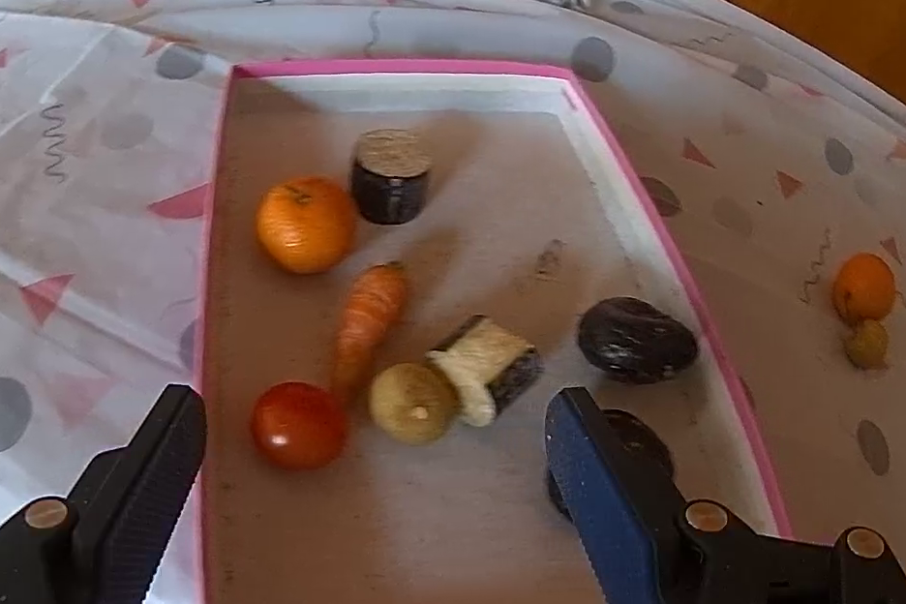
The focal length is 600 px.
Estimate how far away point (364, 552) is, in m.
0.17
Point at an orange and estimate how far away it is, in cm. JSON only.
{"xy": [864, 284], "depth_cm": 24.5}
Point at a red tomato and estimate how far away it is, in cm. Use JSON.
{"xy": [294, 423], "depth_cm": 17.7}
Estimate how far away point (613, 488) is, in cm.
8.1
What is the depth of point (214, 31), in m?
0.36
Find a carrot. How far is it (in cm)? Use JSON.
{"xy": [376, 301], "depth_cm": 21.5}
